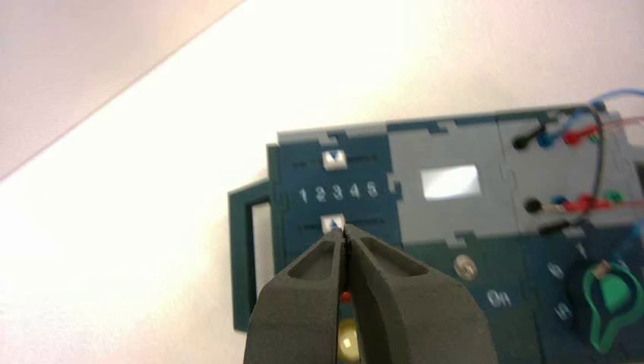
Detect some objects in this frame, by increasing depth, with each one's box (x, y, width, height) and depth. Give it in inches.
black cable plug: [538, 220, 34, 15]; 10.7 in
red cable plug: [562, 194, 52, 18]; 10.7 in
black cable plug: [523, 198, 20, 16]; 10.9 in
black cable plug: [513, 124, 32, 26]; 11.1 in
red cable plug: [562, 125, 35, 21]; 11.1 in

